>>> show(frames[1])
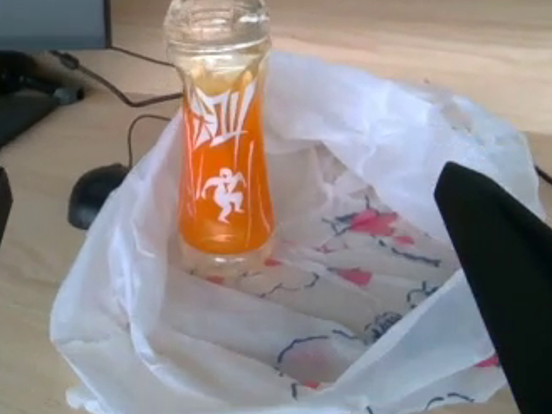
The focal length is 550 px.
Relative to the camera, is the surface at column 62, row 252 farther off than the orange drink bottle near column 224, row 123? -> Yes
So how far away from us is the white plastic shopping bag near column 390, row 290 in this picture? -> 0.374 m
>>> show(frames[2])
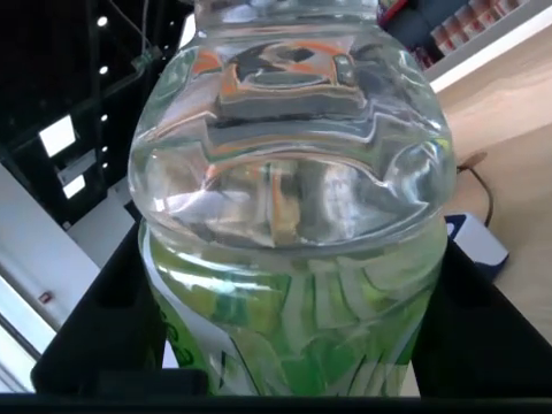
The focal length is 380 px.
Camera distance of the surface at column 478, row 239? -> 0.418 m
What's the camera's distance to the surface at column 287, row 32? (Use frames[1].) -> 0.628 m
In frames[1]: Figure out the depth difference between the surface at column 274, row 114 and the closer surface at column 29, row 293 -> 0.104 m
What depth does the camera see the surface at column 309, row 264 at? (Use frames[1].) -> 0.397 m
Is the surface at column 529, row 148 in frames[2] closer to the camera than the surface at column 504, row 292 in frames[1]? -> No
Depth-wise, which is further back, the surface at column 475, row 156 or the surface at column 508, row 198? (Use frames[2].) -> The surface at column 475, row 156
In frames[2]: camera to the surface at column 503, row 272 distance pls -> 0.416 m
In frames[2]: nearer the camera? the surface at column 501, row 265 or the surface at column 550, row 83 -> The surface at column 501, row 265
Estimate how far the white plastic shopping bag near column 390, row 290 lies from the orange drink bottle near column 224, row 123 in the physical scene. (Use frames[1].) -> 0.155 m
